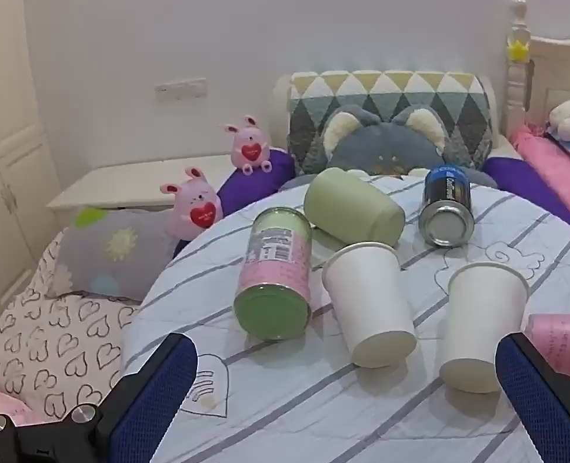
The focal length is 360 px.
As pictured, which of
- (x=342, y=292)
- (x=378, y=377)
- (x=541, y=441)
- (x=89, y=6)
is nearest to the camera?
(x=541, y=441)

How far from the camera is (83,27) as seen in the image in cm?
127.9

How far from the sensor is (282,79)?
1.20 m

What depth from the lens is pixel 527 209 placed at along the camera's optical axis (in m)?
0.43

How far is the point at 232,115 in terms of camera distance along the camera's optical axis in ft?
4.55

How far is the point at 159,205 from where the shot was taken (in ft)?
4.00

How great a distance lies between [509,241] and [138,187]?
1299 millimetres

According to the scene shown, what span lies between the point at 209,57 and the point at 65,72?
81.9 centimetres

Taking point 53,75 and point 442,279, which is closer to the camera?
point 442,279

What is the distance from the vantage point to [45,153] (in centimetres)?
164.4

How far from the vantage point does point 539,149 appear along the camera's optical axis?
37.68 inches

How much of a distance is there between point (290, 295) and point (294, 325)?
3.3 cm

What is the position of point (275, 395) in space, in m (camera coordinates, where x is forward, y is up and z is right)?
(0.261, -0.126, -0.011)

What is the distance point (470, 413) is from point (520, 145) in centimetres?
114.6

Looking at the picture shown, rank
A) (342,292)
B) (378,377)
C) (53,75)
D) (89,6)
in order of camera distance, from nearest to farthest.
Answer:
(378,377) → (342,292) → (89,6) → (53,75)

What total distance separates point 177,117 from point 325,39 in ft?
2.26

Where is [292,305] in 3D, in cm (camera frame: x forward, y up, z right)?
(28.9, -5.9, 0.5)

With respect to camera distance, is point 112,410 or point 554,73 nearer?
point 112,410

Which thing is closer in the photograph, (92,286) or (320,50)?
(92,286)

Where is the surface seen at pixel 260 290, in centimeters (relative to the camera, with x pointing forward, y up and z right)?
(28.6, -4.7, -2.0)

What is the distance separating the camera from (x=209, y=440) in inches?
9.12

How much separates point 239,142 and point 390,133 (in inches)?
16.89

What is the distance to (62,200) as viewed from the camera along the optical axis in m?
1.39
